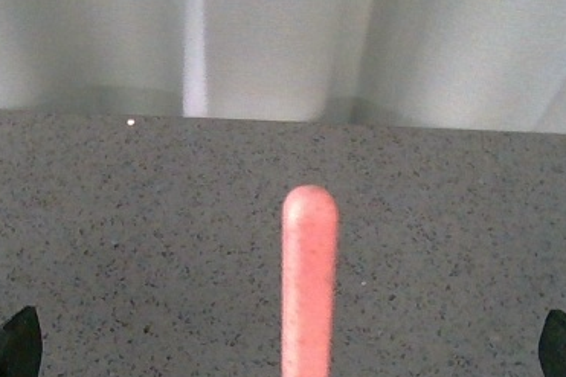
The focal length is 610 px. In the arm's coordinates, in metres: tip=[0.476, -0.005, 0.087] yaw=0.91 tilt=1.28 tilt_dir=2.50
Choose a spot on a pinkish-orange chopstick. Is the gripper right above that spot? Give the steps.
Pinkish-orange chopstick: pixel (308, 362)
Spot straight below the gripper: (276, 322)
Offset right in the image ≈ 0.005 m
Offset up in the image ≈ -0.009 m
Image right, in the arm's axes = (cos(yaw), sin(yaw)) = (cos(0.91), sin(0.91)) = (0.614, 0.790)
Image up, in the arm's axes = (-sin(yaw), cos(yaw)) = (-0.790, 0.614)
Move = offset right × image right + offset up × image up = 0.005 × (0.614, 0.790) + (-0.009) × (-0.790, 0.614) = (0.010, -0.002) m
Goal = tip + move = (0.476, -0.005) + (0.010, -0.002) = (0.486, -0.007) m
Length of the move = √(0.010² + (-0.002)²) = 0.010 m
Lined up (within 0.02 m)? 0.010 < 0.02, so yes
